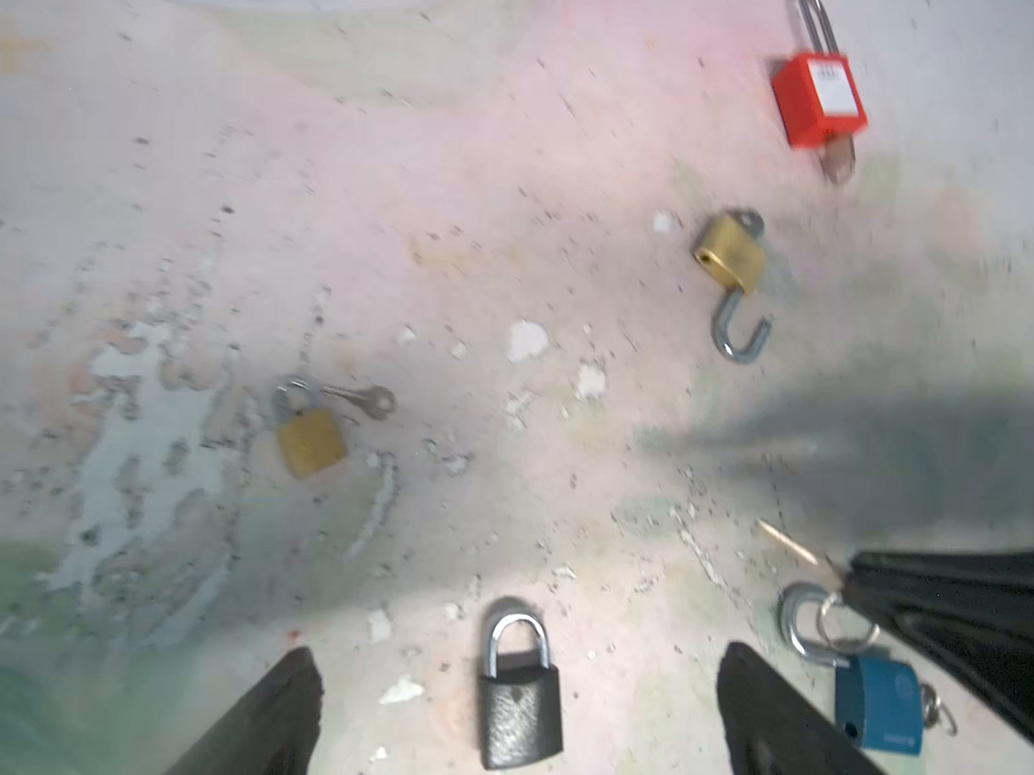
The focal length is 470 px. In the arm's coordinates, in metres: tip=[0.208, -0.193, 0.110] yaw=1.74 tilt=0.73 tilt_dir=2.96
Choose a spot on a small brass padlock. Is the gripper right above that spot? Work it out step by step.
Small brass padlock: at (311, 442)
Spot straight below the gripper: (435, 586)
Error right in the picture ≈ -0.049 m
Error up in the picture ≈ 0.052 m
Picture right, in the arm's axes = (cos(yaw), sin(yaw)) = (cos(1.74), sin(1.74)) = (-0.168, 0.986)
Picture up, in the arm's axes = (-sin(yaw), cos(yaw)) = (-0.986, -0.168)
Move = error right · picture right + error up · picture up = -0.049 · (-0.168, 0.986) + 0.052 · (-0.986, -0.168) = (-0.043, -0.057) m
Target = tip + move = (0.208, -0.193) + (-0.043, -0.057) = (0.165, -0.250) m
Length of the move = √((-0.043)² + (-0.057)²) = 0.071 m
Lined up (within 0.02 m)? 0.071 ≥ 0.02, so no
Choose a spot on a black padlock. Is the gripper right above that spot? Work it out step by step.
Black padlock: at (520, 695)
Spot straight below the gripper: (435, 586)
Error right in the picture ≈ 0.032 m
Error up in the picture ≈ -0.038 m
Picture right, in the arm's axes = (cos(yaw), sin(yaw)) = (cos(1.74), sin(1.74)) = (-0.168, 0.986)
Picture up, in the arm's axes = (-sin(yaw), cos(yaw)) = (-0.986, -0.168)
Move = error right · picture right + error up · picture up = 0.032 · (-0.168, 0.986) + (-0.038) · (-0.986, -0.168) = (0.032, 0.038) m
Target = tip + move = (0.208, -0.193) + (0.032, 0.038) = (0.240, -0.155) m
Length of the move = √(0.032² + 0.038²) = 0.050 m
Lined up (within 0.02 m)? 0.050 ≥ 0.02, so no
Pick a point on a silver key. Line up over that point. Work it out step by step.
Silver key: at (376, 399)
Spot straight below the gripper: (435, 586)
Error right in the picture ≈ -0.027 m
Error up in the picture ≈ 0.069 m
Picture right, in the arm's axes = (cos(yaw), sin(yaw)) = (cos(1.74), sin(1.74)) = (-0.168, 0.986)
Picture up, in the arm's axes = (-sin(yaw), cos(yaw)) = (-0.986, -0.168)
Move = error right · picture right + error up · picture up = -0.027 · (-0.168, 0.986) + 0.069 · (-0.986, -0.168) = (-0.063, -0.038) m
Target = tip + move = (0.208, -0.193) + (-0.063, -0.038) = (0.145, -0.231) m
Length of the move = √((-0.063)² + (-0.038)²) = 0.074 m
Lined up to begin with (within 0.02 m)? 0.074 ≥ 0.02, so no
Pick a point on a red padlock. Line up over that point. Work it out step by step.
Red padlock: at (821, 109)
Spot straight below the gripper: (435, 586)
Error right in the picture ≈ 0.209 m
Error up in the picture ≈ 0.233 m
Picture right, in the arm's axes = (cos(yaw), sin(yaw)) = (cos(1.74), sin(1.74)) = (-0.168, 0.986)
Picture up, in the arm's axes = (-sin(yaw), cos(yaw)) = (-0.986, -0.168)
Move = error right · picture right + error up · picture up = 0.209 · (-0.168, 0.986) + 0.233 · (-0.986, -0.168) = (-0.265, 0.167) m
Target = tip + move = (0.208, -0.193) + (-0.265, 0.167) = (-0.057, -0.026) m
Length of the move = √((-0.265)² + 0.167²) = 0.313 m
Lined up to begin with (within 0.02 m)? 0.313 ≥ 0.02, so no
